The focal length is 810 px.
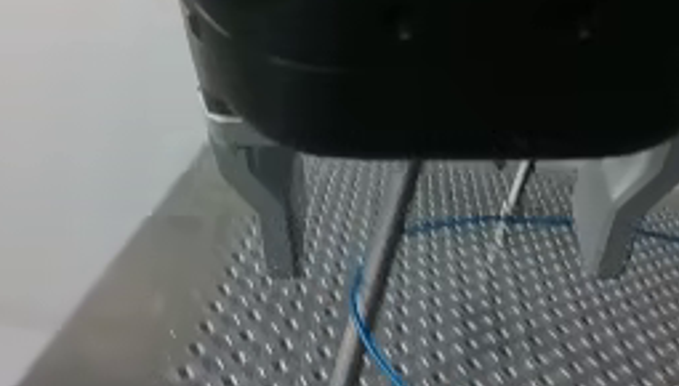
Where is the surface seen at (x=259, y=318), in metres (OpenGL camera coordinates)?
(-0.042, -0.066, -0.424)

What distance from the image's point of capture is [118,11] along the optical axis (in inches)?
48.02

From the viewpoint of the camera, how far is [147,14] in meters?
1.219

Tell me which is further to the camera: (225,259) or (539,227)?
(539,227)

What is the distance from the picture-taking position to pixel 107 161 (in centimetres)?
132.6

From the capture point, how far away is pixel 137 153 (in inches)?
51.85

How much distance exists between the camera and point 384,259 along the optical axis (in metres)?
0.323

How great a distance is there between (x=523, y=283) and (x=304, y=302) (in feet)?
0.535

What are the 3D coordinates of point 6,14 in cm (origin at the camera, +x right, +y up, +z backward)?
(-48.9, 26.2, -123.6)

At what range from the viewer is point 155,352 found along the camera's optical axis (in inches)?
14.93

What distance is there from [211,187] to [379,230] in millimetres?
268

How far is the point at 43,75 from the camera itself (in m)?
1.270

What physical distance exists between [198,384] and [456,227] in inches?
11.06

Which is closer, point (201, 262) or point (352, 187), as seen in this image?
point (201, 262)

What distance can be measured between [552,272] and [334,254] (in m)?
0.159

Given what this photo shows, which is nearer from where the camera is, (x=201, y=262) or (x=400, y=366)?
(x=400, y=366)

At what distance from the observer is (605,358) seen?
46.3 cm

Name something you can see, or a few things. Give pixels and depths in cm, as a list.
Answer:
- thin upright post (368, 296): 33.1 cm
